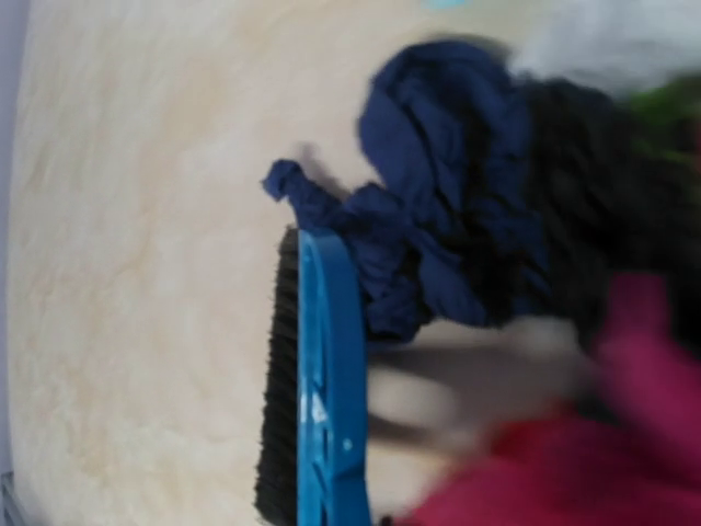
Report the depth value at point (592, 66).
Roughly 0.108m.
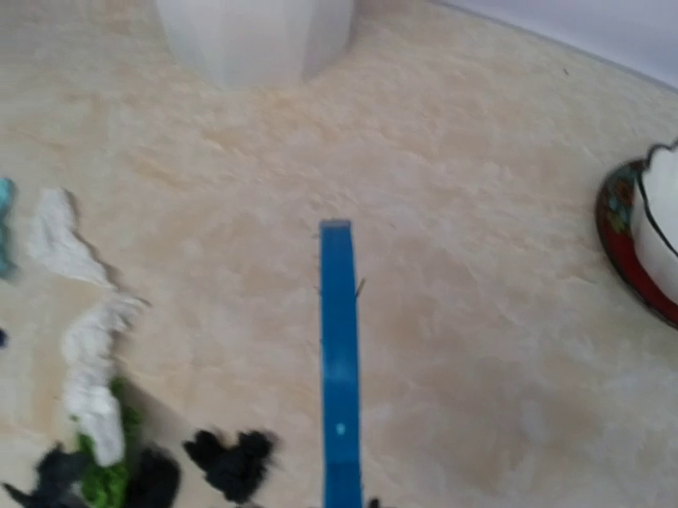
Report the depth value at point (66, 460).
Roughly 0.225m.
